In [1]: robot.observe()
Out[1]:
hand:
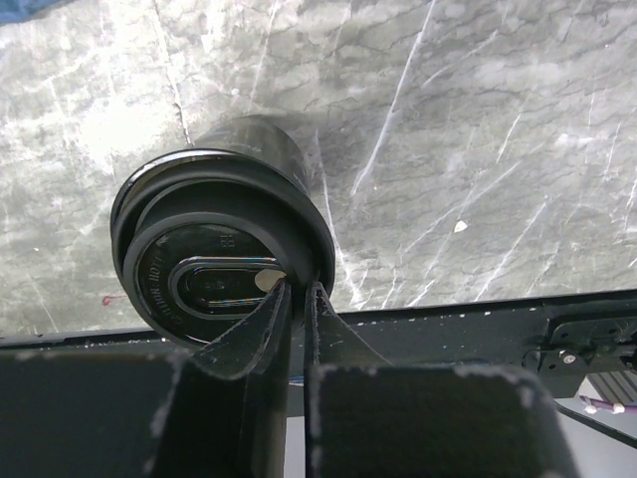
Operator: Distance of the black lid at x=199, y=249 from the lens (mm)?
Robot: Somewhere near 146 mm.
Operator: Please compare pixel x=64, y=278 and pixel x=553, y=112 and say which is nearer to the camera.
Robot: Pixel x=553, y=112 is closer.
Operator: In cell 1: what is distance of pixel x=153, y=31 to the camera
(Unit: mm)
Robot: The depth is 200 mm.
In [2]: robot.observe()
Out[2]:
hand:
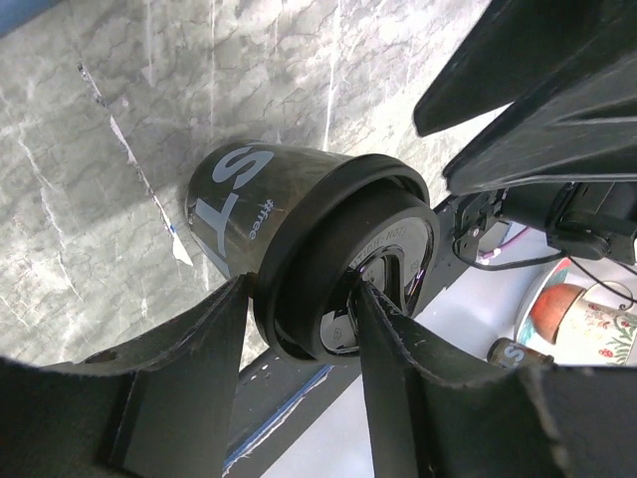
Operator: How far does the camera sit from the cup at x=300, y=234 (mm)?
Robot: About 122 mm.
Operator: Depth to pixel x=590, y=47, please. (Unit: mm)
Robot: About 104 mm.
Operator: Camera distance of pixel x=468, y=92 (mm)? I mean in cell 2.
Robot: It's 146 mm away.
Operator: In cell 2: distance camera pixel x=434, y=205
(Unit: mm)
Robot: That's 378 mm.
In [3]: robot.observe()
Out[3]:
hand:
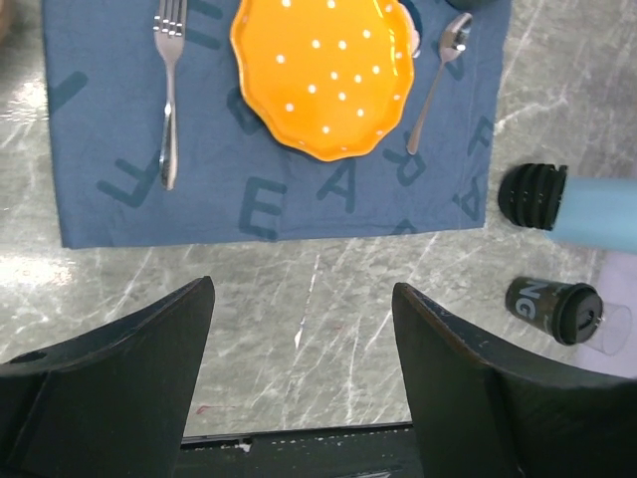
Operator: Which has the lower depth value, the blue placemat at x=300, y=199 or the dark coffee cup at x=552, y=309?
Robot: The blue placemat, I think.
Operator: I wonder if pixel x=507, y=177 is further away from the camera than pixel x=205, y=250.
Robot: Yes
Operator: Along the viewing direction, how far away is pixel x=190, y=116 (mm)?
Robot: About 343 mm.
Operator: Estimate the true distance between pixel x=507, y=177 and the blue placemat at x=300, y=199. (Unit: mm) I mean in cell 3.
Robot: My estimate is 316 mm.
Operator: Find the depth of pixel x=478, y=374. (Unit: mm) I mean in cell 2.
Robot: 65 mm.
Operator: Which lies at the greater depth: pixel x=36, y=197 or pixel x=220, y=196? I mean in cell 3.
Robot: Pixel x=220, y=196.
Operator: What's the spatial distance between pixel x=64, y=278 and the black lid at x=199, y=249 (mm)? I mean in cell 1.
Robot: I'd say 201 mm.
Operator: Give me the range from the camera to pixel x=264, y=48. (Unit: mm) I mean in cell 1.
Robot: It's roughly 206 mm from the lens.
